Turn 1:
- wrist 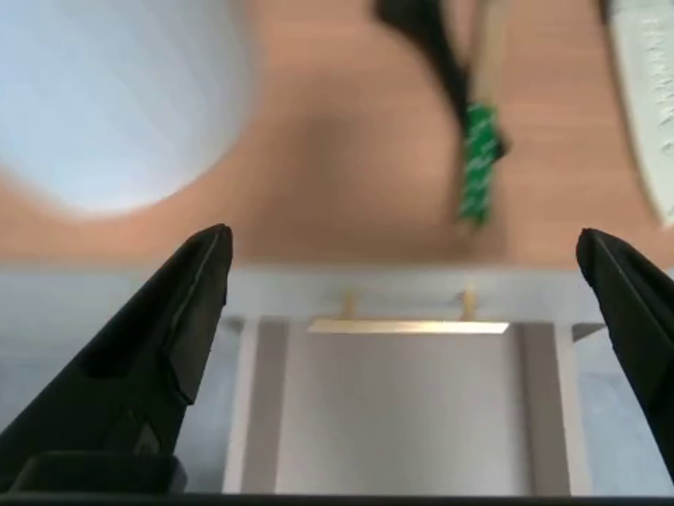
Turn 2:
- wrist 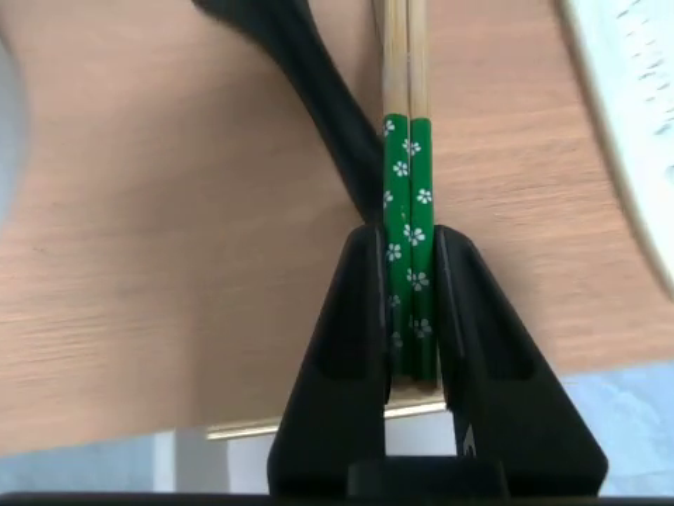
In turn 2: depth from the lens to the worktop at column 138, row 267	158 millimeters
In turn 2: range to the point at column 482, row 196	149 millimeters
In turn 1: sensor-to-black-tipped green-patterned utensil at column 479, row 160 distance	231 millimeters
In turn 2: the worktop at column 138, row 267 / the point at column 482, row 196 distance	116 millimeters
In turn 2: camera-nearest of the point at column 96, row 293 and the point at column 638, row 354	the point at column 638, row 354
